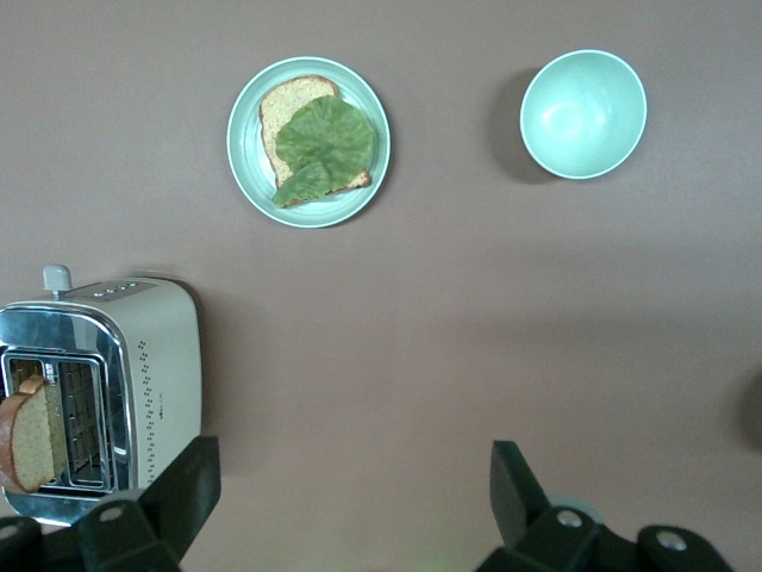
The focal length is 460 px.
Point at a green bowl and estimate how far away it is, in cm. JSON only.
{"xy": [584, 112], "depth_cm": 54.2}
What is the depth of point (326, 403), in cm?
64.5
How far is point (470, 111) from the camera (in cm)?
55.9
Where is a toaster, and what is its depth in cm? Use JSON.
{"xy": [102, 398], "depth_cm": 47.7}
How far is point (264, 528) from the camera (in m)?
0.691
